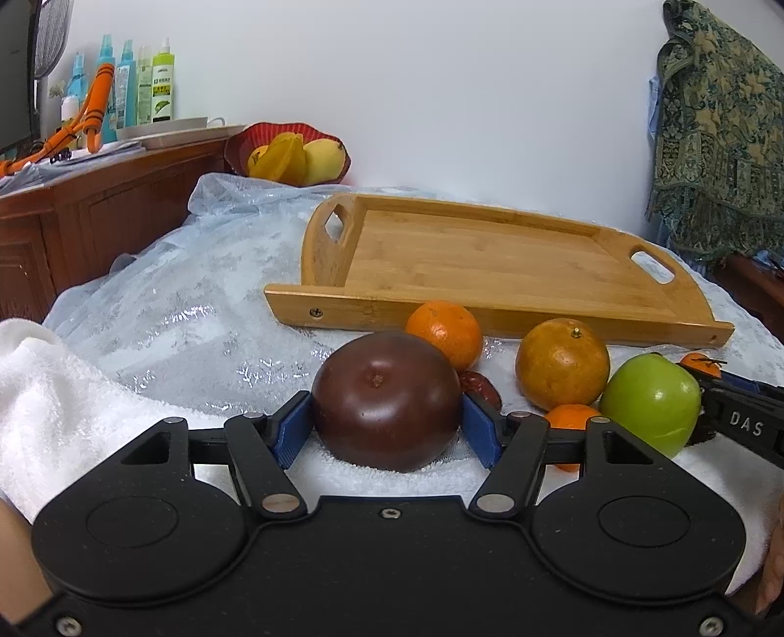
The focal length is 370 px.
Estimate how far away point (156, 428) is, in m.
0.084
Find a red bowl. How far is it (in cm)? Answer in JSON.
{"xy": [240, 144], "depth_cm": 55.8}
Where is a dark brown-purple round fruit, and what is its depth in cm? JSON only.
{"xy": [387, 397], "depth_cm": 13.8}
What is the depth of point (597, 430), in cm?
8.5
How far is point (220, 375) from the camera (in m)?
0.184
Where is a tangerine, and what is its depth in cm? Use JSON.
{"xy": [447, 326], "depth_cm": 18.7}
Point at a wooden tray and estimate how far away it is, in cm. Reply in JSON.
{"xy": [521, 270], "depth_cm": 31.3}
